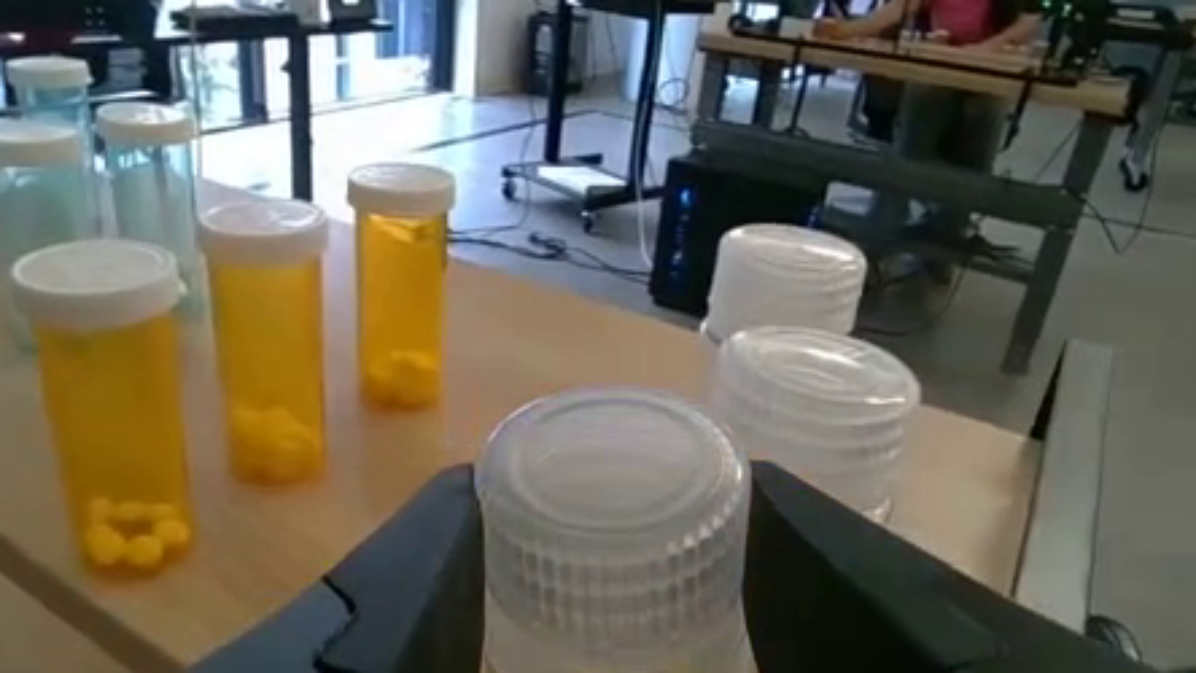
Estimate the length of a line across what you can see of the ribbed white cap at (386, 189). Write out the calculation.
Real size ≈ 2.5 cm
Endpoints: (348, 189), (453, 189)
Apparent size = 453 − 348 = 105 px
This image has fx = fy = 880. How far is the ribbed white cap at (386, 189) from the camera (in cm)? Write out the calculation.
Depth = focal length × real size ÷ apparent size = 880 × 2.5 ÷ 105 = 21.0 cm
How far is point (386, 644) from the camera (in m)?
0.064
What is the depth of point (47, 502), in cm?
18.8
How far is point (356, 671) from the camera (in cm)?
6.0
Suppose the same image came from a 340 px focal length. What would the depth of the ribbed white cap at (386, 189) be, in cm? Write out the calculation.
Depth = focal length × real size ÷ apparent size = 340 × 2.5 ÷ 105 = 8.1 cm
